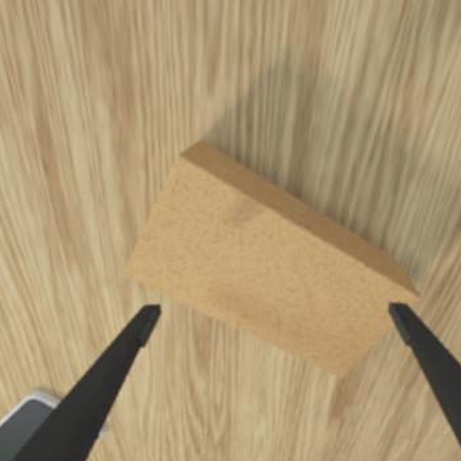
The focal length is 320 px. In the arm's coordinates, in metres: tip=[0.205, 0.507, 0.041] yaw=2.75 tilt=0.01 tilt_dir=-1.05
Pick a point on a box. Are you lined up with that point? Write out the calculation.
Box: at (266, 262)
Spot straight below the gripper: (274, 270)
Offset right in the picture ≈ -0.005 m
Offset up in the picture ≈ 0.006 m
Picture right, in the arm's axes = (cos(yaw), sin(yaw)) = (cos(2.75), sin(2.75)) = (-0.924, 0.382)
Picture up, in the arm's axes = (-sin(yaw), cos(yaw)) = (-0.382, -0.924)
Move = offset right * picture right + offset up * picture up = -0.005 * (-0.924, 0.382) + 0.006 * (-0.382, -0.924) = (0.002, -0.007) m
Goal = tip + move = (0.205, 0.507) + (0.002, -0.007) = (0.207, 0.500) m
Length of the move = sqrt(0.002^2 + (-0.007)^2) = 0.007 m
Lined up (within 0.02 m)? 0.007 < 0.02, so yes
